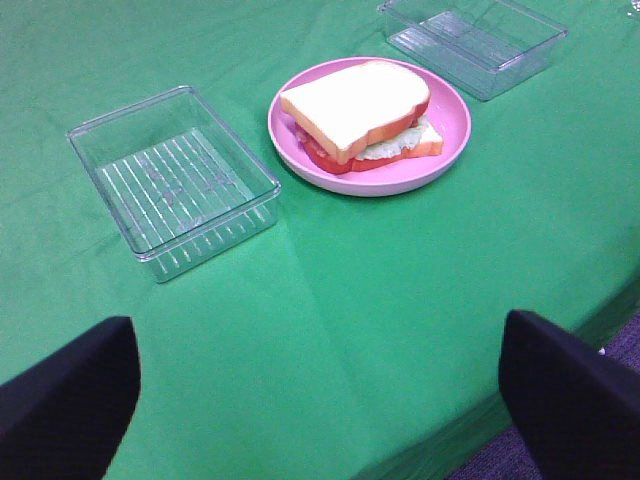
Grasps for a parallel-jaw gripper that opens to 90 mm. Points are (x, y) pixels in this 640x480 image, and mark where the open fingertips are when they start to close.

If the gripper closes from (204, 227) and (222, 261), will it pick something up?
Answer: Yes

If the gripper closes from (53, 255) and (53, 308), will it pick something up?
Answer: No

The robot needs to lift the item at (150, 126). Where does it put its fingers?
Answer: [[214, 164], [254, 147]]

